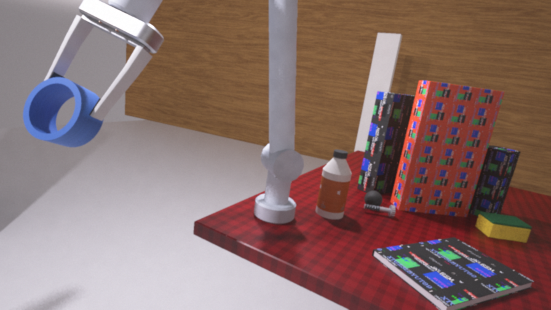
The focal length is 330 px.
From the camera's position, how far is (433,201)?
0.814 meters

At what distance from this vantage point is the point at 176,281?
5.216ft

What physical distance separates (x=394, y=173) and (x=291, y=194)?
321mm

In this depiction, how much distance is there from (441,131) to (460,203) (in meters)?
0.199

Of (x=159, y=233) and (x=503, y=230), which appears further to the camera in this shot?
(x=159, y=233)

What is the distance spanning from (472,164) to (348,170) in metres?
0.341

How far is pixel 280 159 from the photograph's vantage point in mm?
614

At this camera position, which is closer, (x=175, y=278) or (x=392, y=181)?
(x=392, y=181)

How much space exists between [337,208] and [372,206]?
0.369 feet

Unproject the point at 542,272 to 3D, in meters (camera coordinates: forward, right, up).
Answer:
(0.604, 0.496, -0.218)

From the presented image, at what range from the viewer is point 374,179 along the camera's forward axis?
34.91 inches

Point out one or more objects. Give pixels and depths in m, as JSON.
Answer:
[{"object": "book", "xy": [451, 272], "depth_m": 0.534}, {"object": "bolt", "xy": [382, 210], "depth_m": 0.759}]

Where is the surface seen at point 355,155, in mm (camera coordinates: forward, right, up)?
(1366, 337, -4)

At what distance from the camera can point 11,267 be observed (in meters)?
1.528

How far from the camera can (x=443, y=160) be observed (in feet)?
2.584

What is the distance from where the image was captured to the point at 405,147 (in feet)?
2.679

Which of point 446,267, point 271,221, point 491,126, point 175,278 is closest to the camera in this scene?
point 446,267

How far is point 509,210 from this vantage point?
93.8 cm
